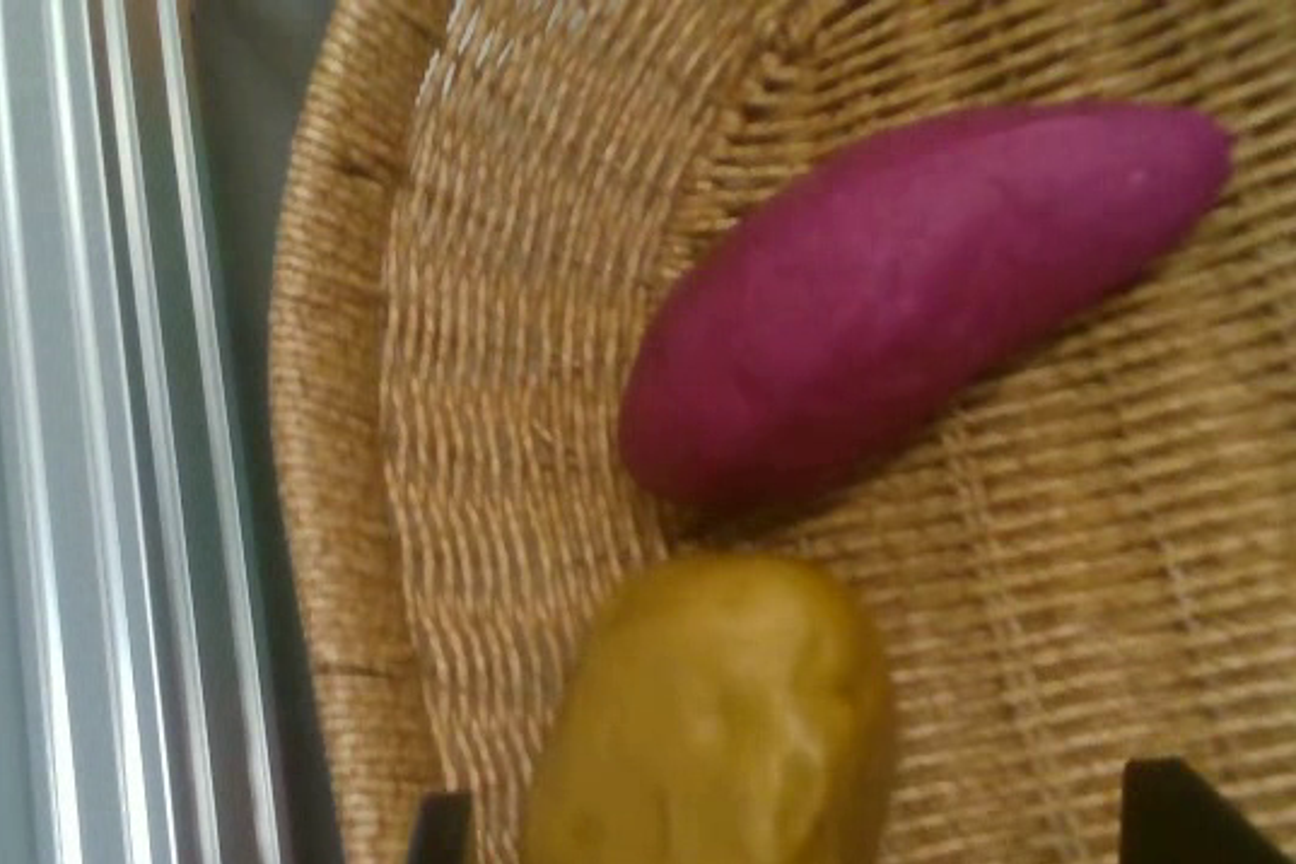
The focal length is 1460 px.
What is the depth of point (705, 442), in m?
0.260
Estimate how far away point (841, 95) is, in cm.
29.2
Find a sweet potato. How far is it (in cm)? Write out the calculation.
Location: (911, 288)
Edge pixels: (827, 160), (982, 378)
Apparent size = √((982 - 827)² + (378 - 160)²) = 267 px
Actual size ≈ 4.6 cm
Depth = focal length × actual size / apparent size = 1460 × 4.6 / 267 = 25.2 cm
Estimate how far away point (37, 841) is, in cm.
48.6
